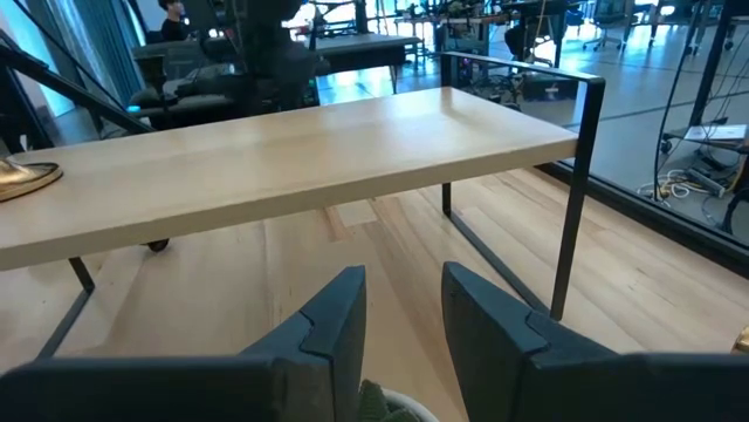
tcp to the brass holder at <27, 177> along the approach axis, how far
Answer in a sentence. The brass holder at <27, 177> lies ahead of the gripper tips, along the gripper axis, by 13.1 cm.
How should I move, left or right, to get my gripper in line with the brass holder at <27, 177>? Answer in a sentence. Relative to my fingers, the brass holder at <27, 177> is on my left.
